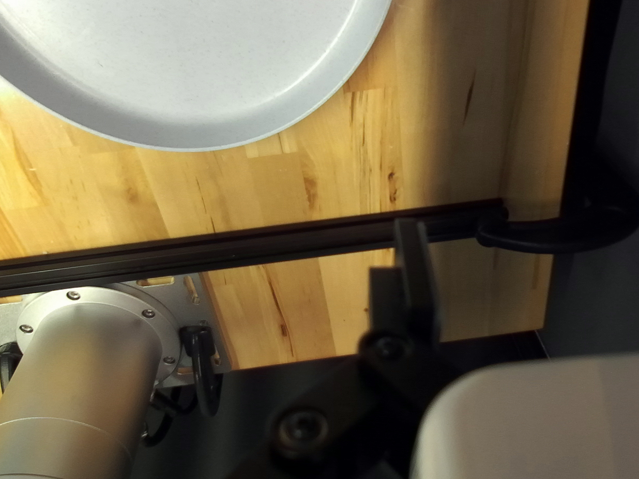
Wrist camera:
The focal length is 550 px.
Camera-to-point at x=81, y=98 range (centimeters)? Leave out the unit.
34.1

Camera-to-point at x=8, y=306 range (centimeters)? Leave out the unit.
44.1

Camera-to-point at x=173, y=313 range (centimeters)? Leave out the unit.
45.7

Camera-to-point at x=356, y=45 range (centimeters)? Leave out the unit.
32.0

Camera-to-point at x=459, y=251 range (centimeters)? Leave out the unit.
43.1

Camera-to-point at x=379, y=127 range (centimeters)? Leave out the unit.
36.8

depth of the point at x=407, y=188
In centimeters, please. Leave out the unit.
39.7

